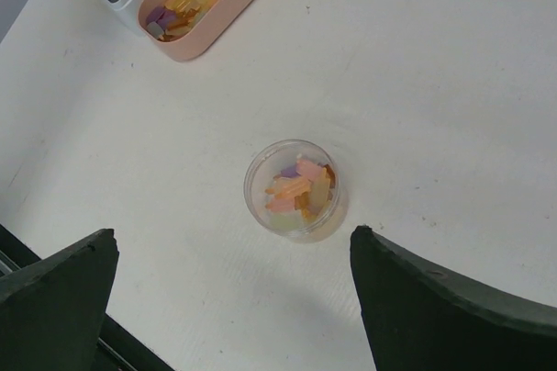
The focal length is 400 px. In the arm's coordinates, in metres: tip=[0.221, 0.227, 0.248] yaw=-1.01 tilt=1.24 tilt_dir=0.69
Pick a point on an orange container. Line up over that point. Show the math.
Orange container: pixel (184, 48)
Spot straight below the gripper: (327, 288)
Gap right in the picture ≈ -0.142 m
Gap up in the picture ≈ 0.277 m
Picture right, in the arm's axes = (cos(yaw), sin(yaw)) = (cos(-1.01), sin(-1.01)) = (0.532, -0.847)
Picture up, in the arm's axes = (-sin(yaw), cos(yaw)) = (0.847, 0.532)
Move = gap right × picture right + gap up × picture up = -0.142 × (0.532, -0.847) + 0.277 × (0.847, 0.532) = (0.159, 0.268) m
Target = tip + move = (0.221, 0.227) + (0.159, 0.268) = (0.380, 0.495) m
Distance to move = √(0.159² + 0.268²) = 0.312 m
Already lined up (within 0.02 m)? 0.312 ≥ 0.02, so no
